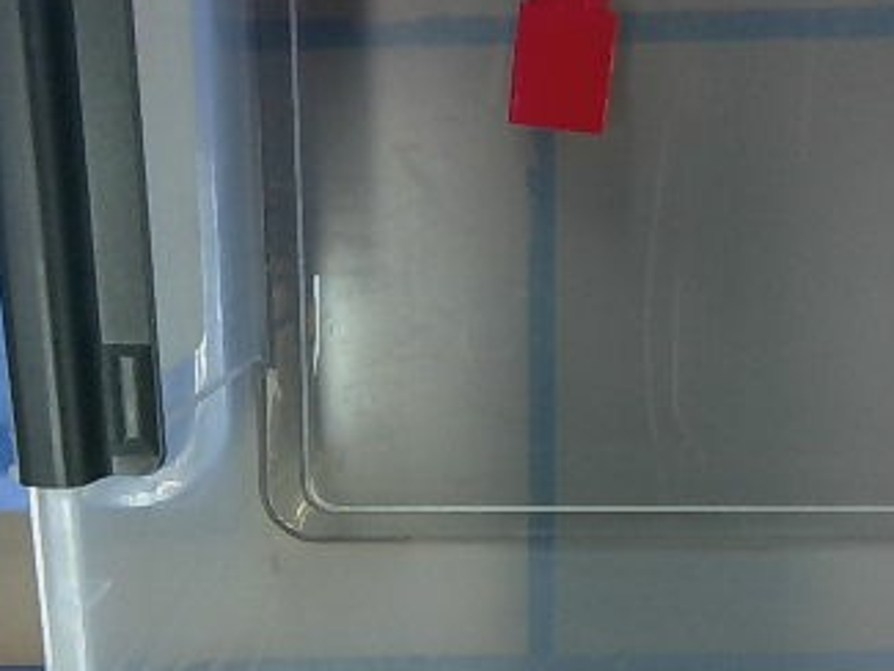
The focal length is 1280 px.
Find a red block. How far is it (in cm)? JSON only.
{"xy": [562, 64], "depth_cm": 39.6}
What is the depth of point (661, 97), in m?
0.438
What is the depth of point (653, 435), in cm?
46.6
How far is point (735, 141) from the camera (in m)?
0.441
